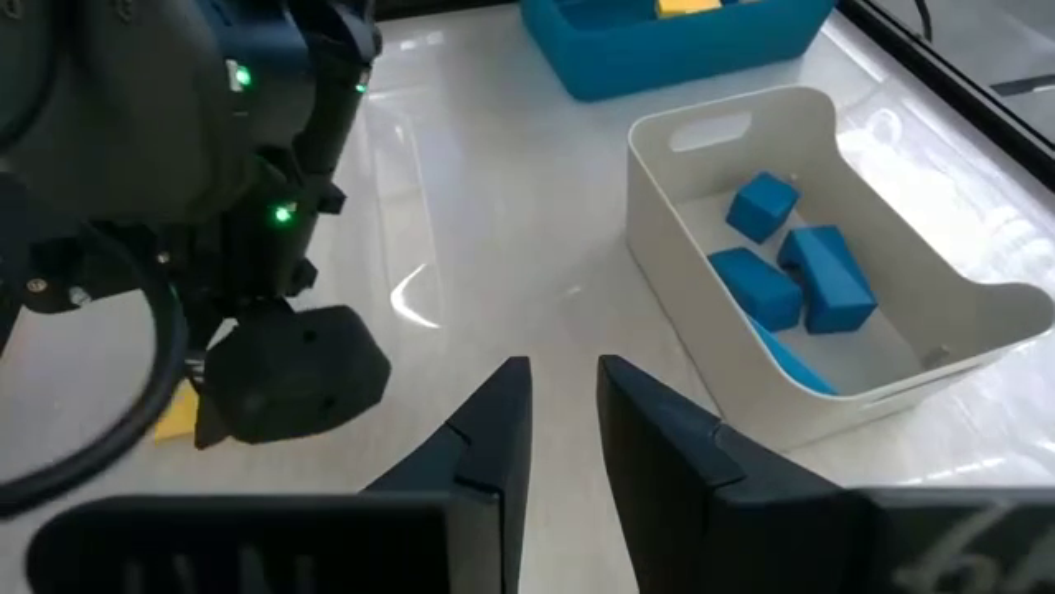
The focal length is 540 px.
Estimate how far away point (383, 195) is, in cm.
39.8
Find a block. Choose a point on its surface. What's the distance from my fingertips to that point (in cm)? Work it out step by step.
Where the fingertips would meet: at (575, 385), depth ≈ 10.9 cm
Block: at (767, 294), depth ≈ 30.5 cm
Forward = object depth - fingertip depth = 30.5 - 10.9 = 19.6 cm
Right of the fingertips ≈ 12.8 cm
Down from the fingertips ≈ -1.8 cm
Distance = √(forward² + right² + down²) = √(19.6² + 12.8² + (-1.8)²) = 23.5 cm
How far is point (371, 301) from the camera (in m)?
0.34
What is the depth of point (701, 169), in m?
0.36
